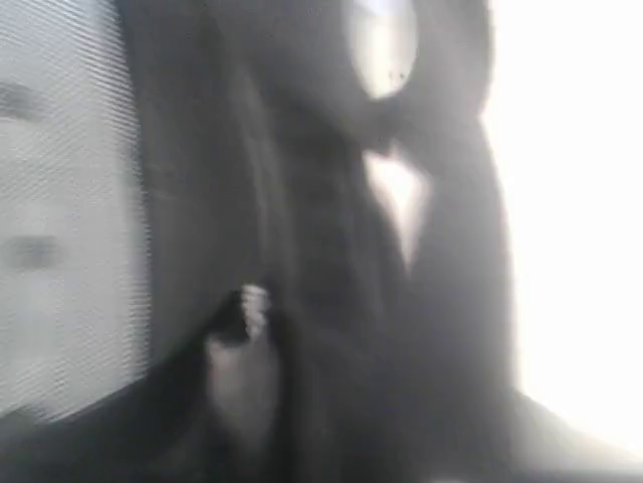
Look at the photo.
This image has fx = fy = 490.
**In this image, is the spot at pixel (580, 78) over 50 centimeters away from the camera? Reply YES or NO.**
NO

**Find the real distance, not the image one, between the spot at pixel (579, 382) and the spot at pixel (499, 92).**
12.9 centimeters

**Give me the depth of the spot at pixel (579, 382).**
21.6 centimeters

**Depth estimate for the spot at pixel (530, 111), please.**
20.8 centimeters

